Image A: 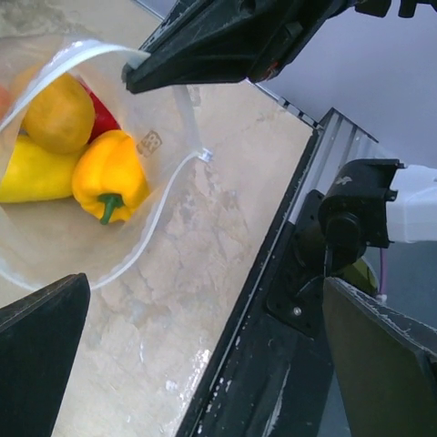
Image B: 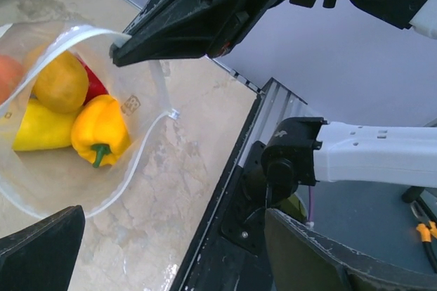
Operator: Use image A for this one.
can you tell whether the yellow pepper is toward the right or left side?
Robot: left
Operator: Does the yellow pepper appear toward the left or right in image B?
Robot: left
